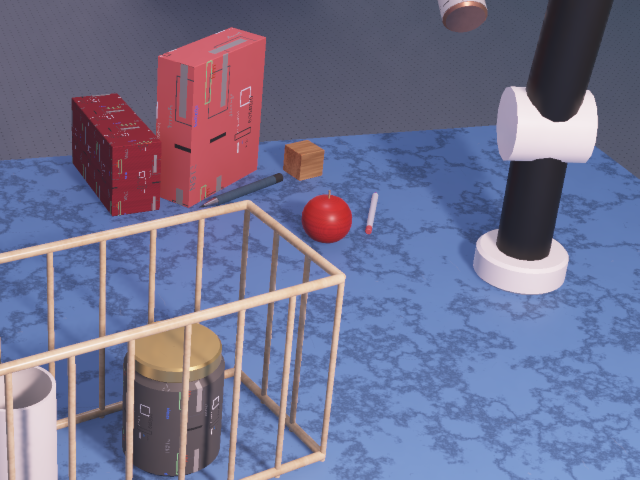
1. Say the depth of the pen at x=371, y=213.
[a] 1.09 m [b] 1.58 m
[b] 1.58 m
2. The marker at x=244, y=190 and point x=36, y=125: distance?
[a] 2.03 m [b] 1.26 m [c] 3.28 m
[a] 2.03 m
3. is the block at x=303, y=160 more distant from the lens than point x=123, y=88
[a] No [b] Yes
[a] No
4. How far apart, point to point, are the pen at x=371, y=213 and the jar at x=166, y=401?
[a] 1.04 m [b] 0.58 m
[b] 0.58 m
5. Depth check: which is nearer the camera, the marker at x=244, y=190 or point x=303, y=316?
[a] the marker at x=244, y=190 [b] point x=303, y=316
[b] point x=303, y=316
6. Where along the depth axis is the jar at x=166, y=401, counting from the camera?
[a] 1.68 m [b] 0.66 m [c] 2.66 m [d] 1.05 m
[d] 1.05 m
7. Report the point-to-point distance between point x=62, y=415 and the block at x=303, y=160.
[a] 1.54 m [b] 2.47 m [c] 0.96 m [d] 0.60 m
[d] 0.60 m
8. the depth at point x=36, y=125?
[a] 6.04 m [b] 3.49 m
[b] 3.49 m
